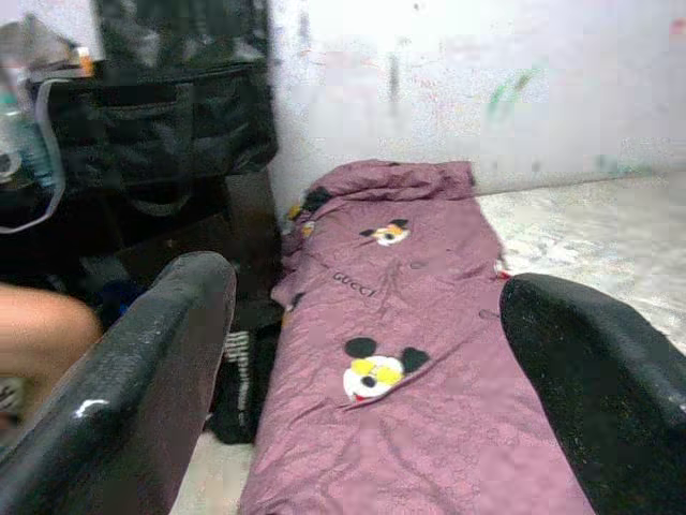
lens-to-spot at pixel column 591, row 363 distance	7.0 centimetres
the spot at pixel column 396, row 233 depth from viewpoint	105.8 centimetres
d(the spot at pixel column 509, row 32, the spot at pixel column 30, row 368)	131.4 centimetres
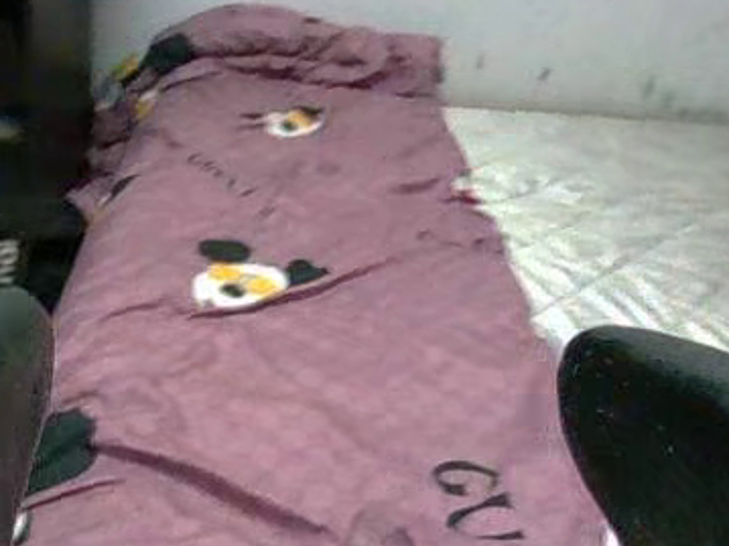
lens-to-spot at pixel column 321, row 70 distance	136.5 centimetres
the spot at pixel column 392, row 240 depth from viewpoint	88.2 centimetres
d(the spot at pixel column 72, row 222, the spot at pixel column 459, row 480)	77.7 centimetres
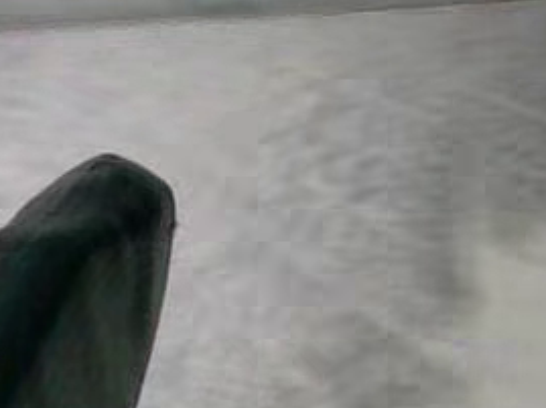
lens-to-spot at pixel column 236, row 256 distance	81.4 centimetres
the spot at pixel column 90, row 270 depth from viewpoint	7.8 centimetres
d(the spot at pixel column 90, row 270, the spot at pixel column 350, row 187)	81.2 centimetres
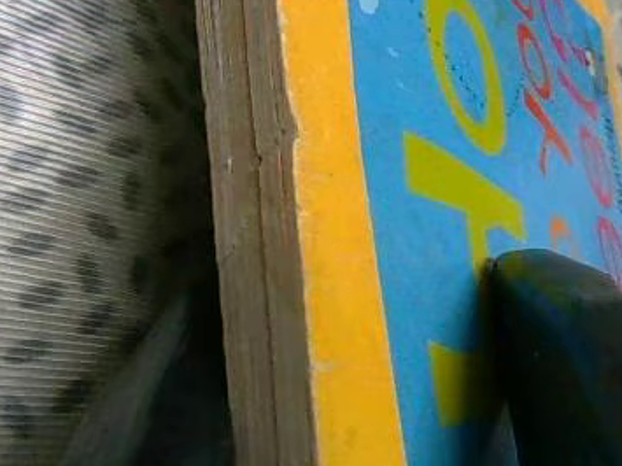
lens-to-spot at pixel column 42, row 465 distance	8.1 centimetres
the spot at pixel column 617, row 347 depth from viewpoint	7.1 centimetres
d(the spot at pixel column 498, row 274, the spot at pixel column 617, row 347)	2.8 centimetres
